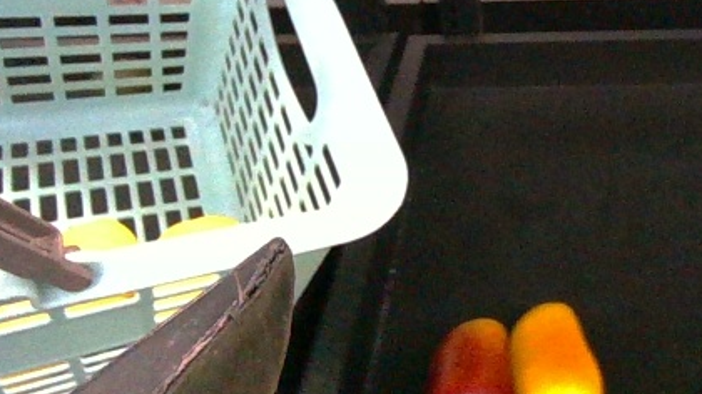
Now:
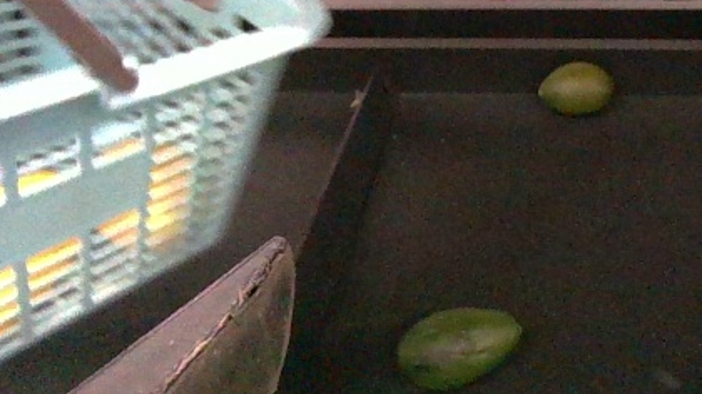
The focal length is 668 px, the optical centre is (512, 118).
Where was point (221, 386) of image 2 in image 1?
on the gripper
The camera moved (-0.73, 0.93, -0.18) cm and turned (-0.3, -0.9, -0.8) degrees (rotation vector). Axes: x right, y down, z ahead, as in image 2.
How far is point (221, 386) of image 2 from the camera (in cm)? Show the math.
Match in image 1: it moves with the camera, so can't triangulate
Depth by eye ≈ 7.8 cm
